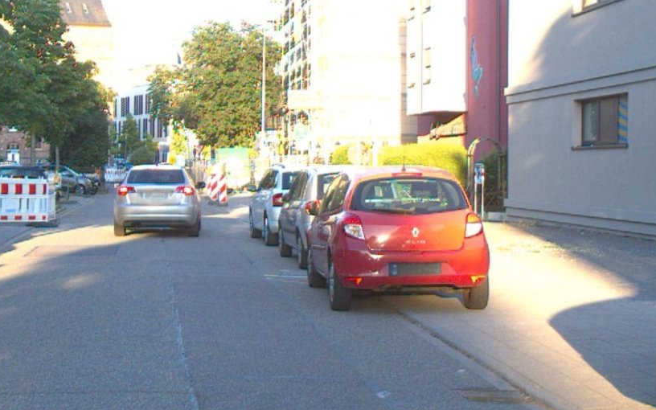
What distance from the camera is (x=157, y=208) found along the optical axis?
83.1 feet

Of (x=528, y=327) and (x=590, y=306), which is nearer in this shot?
(x=528, y=327)

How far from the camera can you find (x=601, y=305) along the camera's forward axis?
1474 cm

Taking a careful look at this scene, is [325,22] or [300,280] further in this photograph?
[325,22]

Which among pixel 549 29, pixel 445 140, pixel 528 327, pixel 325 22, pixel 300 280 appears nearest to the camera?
pixel 528 327

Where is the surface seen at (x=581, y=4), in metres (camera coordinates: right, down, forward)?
(5.80, -4.40, 30.40)

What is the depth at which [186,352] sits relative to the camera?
10.8m

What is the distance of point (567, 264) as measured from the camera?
20.2m

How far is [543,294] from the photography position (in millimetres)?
15750

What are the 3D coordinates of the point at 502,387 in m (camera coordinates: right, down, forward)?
(1.25, 1.26, 9.67)

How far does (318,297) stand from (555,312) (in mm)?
2819

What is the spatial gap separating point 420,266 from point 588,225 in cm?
1638

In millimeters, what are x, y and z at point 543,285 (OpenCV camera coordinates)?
(2704, 963, 16852)

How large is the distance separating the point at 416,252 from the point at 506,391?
4.32m

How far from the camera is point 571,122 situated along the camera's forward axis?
3054 centimetres

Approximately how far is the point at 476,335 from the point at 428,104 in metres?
41.4

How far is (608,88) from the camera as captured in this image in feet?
92.9

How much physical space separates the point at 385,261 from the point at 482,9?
3787cm

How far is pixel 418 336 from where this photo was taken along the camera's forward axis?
12250 mm

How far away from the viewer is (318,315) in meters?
13.5

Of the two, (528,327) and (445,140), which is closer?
(528,327)

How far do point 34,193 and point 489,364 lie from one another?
22.1 metres

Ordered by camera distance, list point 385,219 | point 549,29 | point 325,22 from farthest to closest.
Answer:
point 325,22, point 549,29, point 385,219
